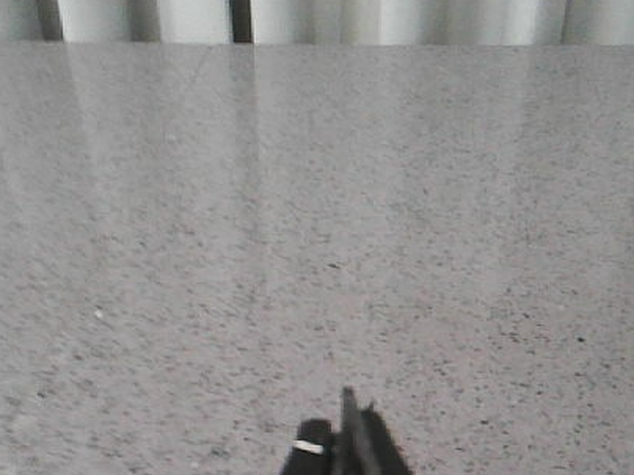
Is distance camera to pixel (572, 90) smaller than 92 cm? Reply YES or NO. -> YES.
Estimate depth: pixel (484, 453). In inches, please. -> 11.4 in.
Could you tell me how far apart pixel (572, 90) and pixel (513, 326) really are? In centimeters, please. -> 31.3 cm.
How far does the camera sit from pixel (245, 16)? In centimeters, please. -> 71.6 cm.
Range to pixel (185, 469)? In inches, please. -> 11.2 in.
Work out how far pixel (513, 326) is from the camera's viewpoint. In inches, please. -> 13.9 in.
